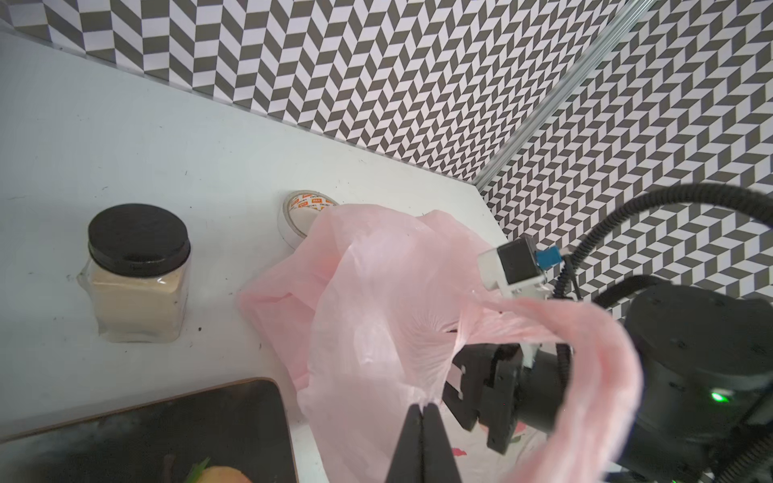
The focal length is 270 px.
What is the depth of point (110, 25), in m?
0.318
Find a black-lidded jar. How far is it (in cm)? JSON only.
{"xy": [133, 277], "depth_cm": 15.8}
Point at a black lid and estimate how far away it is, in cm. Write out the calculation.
Pixel: (138, 235)
Opposite edges: (139, 204), (139, 277)
Apparent span = 277 - 204 = 73 px
Actual span ≈ 4.3 cm
Depth = focal length · actual span / apparent span = 270 · 4.3 / 73 = 15.9 cm
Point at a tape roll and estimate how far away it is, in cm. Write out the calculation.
Pixel: (304, 203)
Opposite edges: (280, 234), (319, 192)
Apparent span = √((319 - 280)² + (234 - 192)²) = 57 px
Actual span ≈ 8.0 cm
Depth = focal length · actual span / apparent span = 270 · 8.0 / 57 = 37.9 cm
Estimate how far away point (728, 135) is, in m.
0.492
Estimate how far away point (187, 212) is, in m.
0.290
